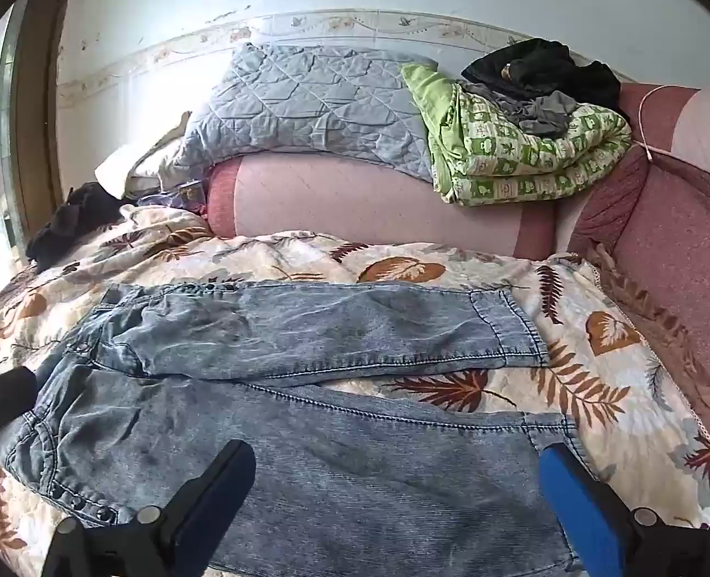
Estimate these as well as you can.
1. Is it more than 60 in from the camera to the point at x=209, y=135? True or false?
False.
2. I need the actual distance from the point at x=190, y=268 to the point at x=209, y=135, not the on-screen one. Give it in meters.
That's roughly 0.327 m.
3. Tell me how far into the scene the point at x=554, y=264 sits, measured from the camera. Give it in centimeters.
65.1 cm.
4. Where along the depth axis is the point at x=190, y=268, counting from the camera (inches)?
It's roughly 22.5 in from the lens.
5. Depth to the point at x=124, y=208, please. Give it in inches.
The point at x=124, y=208 sits about 29.2 in away.
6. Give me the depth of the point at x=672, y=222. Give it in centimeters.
The depth is 46.1 cm.
